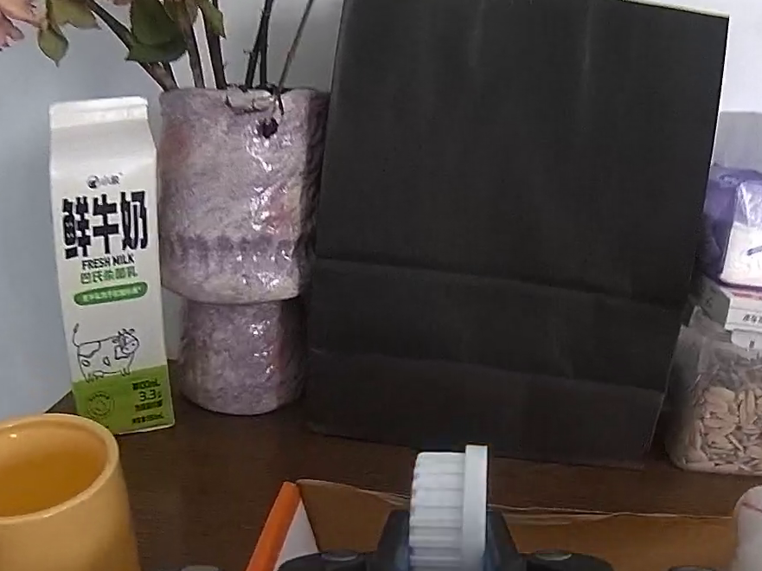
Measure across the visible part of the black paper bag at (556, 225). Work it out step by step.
Real size ≈ 25.0 cm
Edges: (320, 193), (699, 245)
Size in pixels = sqrt((699 - 320)^2 + (245 - 193)^2) = 383 px
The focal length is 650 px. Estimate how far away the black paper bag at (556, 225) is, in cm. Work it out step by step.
Distance = focal length * real size / size in pixels = 650 * 25.0 / 383 = 42.4 cm
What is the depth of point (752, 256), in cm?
37.7
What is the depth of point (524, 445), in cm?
45.9
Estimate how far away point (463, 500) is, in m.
0.132
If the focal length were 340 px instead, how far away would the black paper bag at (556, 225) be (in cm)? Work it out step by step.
Distance = focal length * real size / size in pixels = 340 * 25.0 / 383 = 22.2 cm
